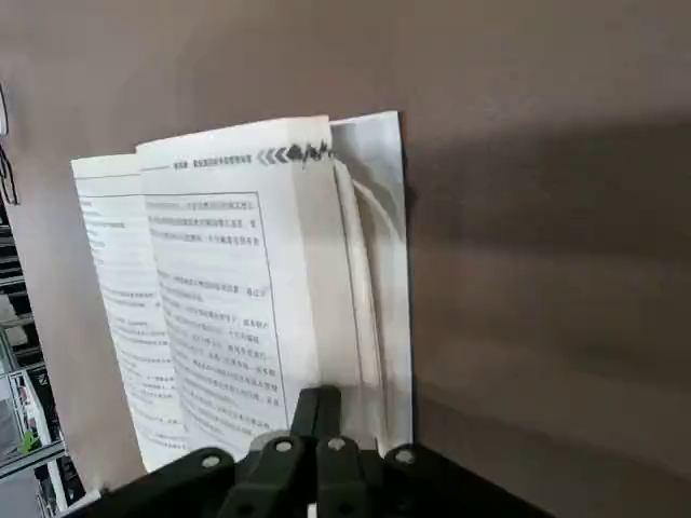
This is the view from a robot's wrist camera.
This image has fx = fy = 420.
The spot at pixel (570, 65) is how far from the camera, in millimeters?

96 mm

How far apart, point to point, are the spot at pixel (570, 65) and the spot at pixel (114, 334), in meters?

0.304 m

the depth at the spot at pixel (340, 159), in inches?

5.9 in

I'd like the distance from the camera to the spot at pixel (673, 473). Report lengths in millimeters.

97 mm

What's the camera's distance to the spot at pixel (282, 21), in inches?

6.4 in

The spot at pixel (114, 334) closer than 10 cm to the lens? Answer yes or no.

No

